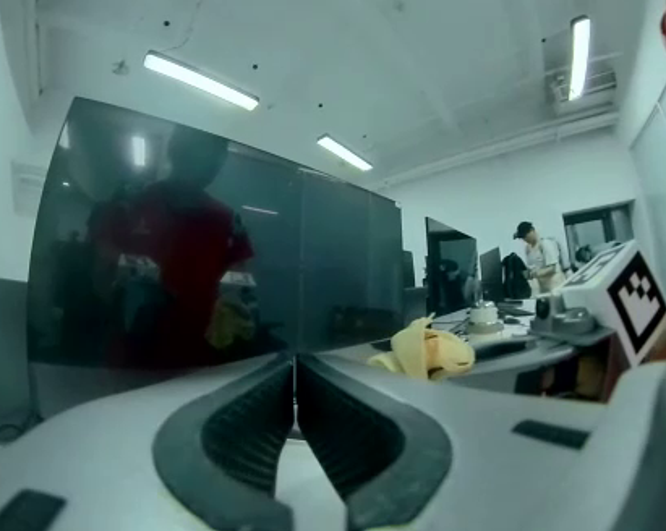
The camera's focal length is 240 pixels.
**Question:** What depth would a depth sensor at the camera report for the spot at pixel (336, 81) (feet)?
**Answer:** approx. 8.3 feet

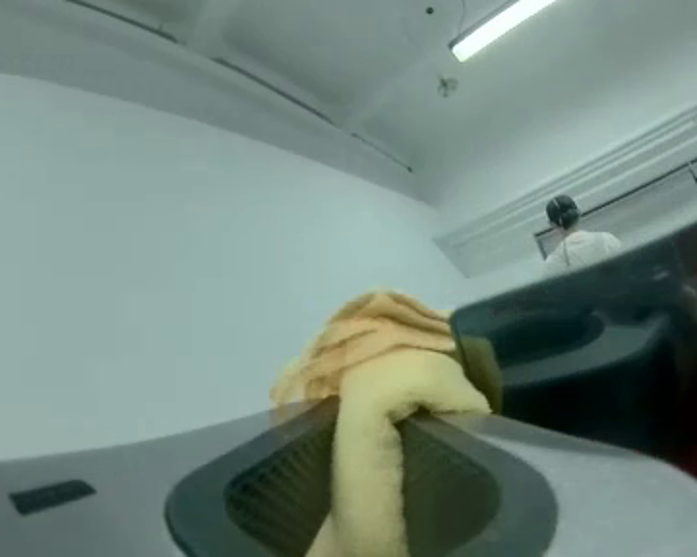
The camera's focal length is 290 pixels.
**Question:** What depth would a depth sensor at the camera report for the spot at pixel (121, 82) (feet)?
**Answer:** approx. 4.4 feet

